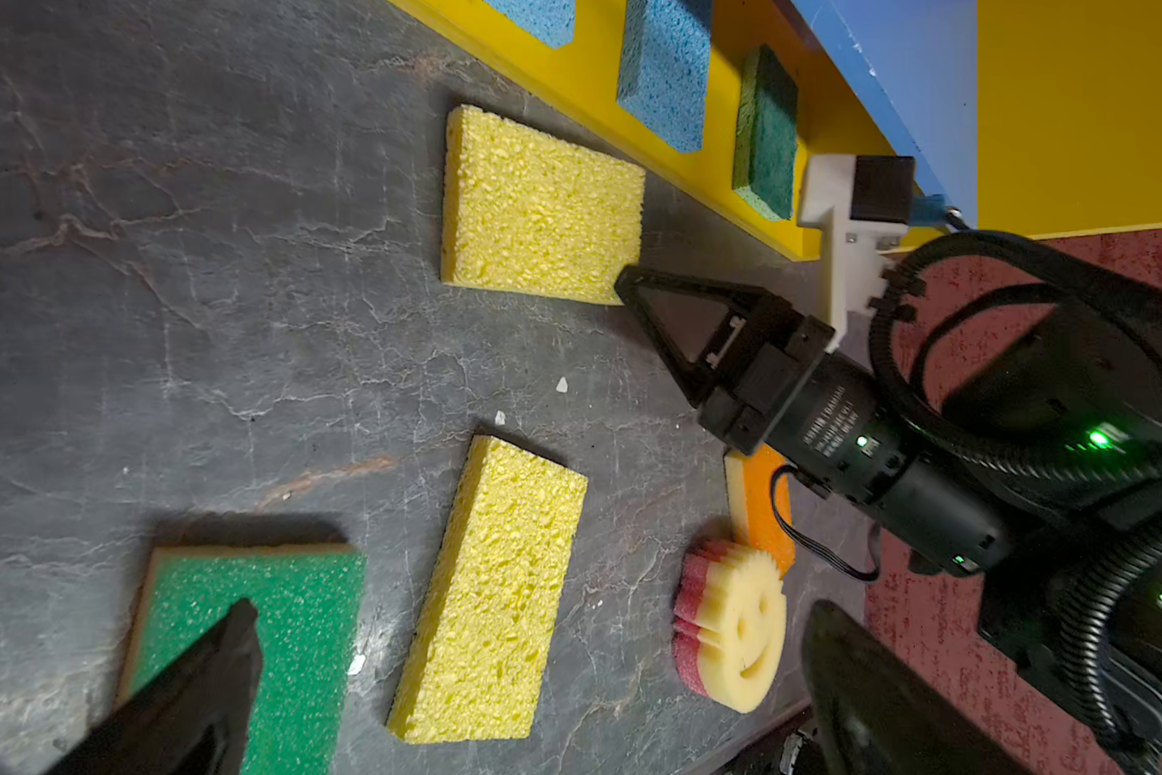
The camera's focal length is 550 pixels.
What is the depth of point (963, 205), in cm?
39.1
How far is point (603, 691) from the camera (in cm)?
32.9
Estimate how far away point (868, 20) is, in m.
0.241
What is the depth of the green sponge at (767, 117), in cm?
42.3
